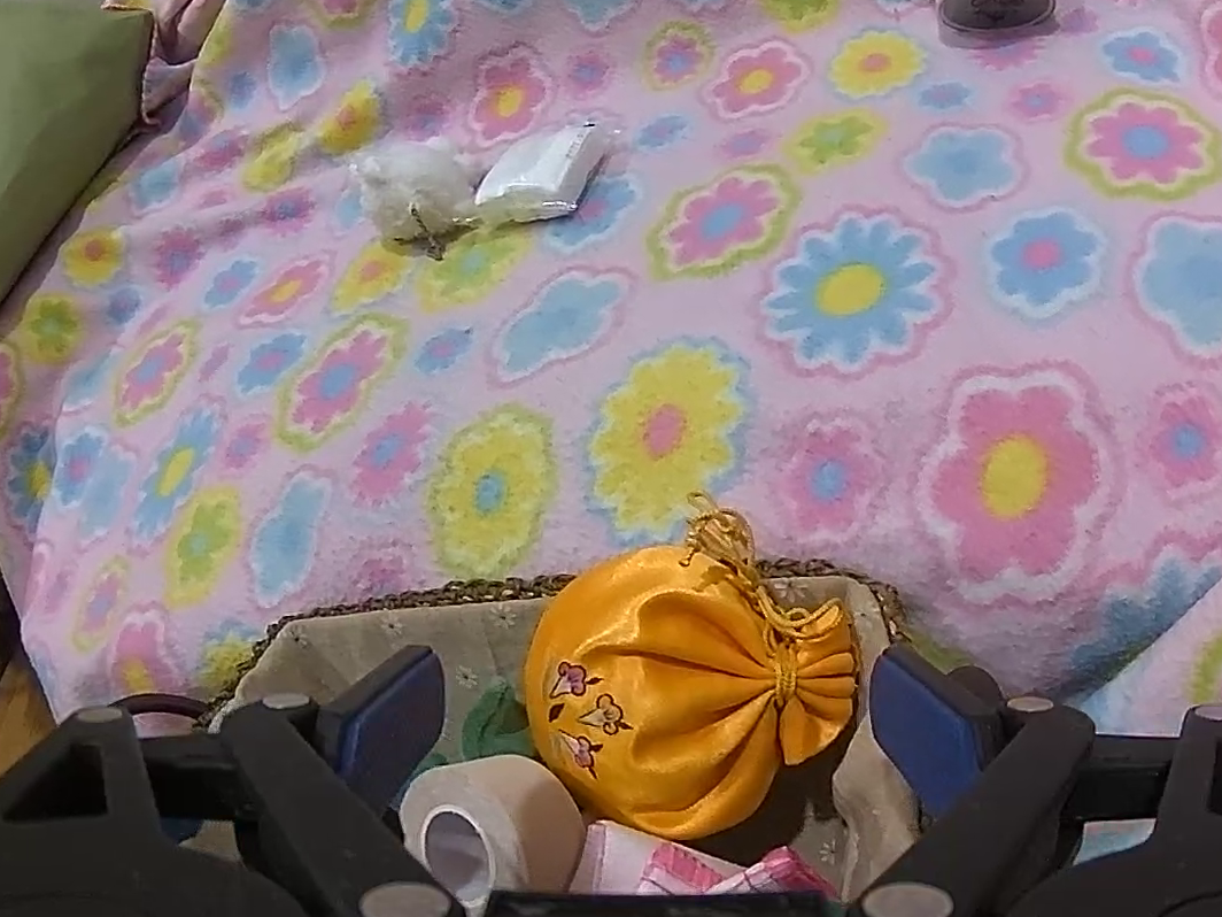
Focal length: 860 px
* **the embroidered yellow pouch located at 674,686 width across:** 76 millimetres
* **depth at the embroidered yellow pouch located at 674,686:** 217 millimetres
